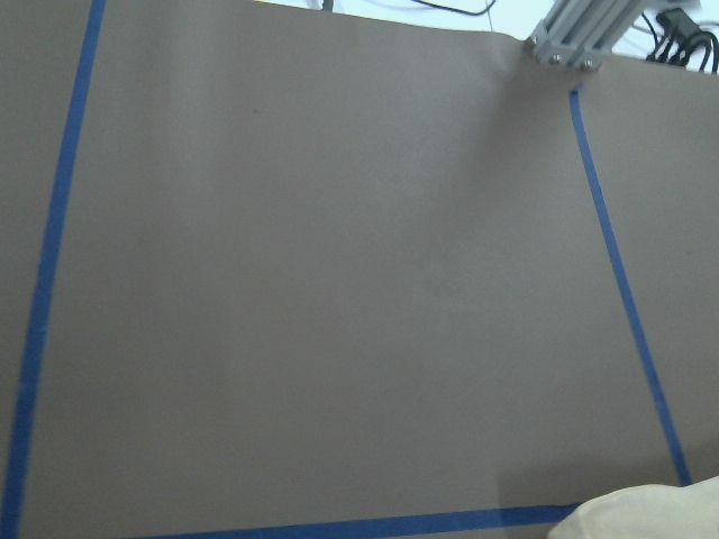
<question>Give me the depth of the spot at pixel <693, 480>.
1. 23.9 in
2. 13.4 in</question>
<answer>2</answer>
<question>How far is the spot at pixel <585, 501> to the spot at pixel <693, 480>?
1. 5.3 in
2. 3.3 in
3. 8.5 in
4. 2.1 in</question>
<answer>2</answer>
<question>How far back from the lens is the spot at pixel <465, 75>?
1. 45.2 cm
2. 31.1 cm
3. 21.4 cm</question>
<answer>1</answer>
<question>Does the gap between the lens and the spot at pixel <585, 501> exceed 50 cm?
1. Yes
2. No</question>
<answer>2</answer>
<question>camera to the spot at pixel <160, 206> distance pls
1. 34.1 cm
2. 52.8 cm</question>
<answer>1</answer>
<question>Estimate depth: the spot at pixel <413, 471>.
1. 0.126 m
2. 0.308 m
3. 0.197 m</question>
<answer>2</answer>
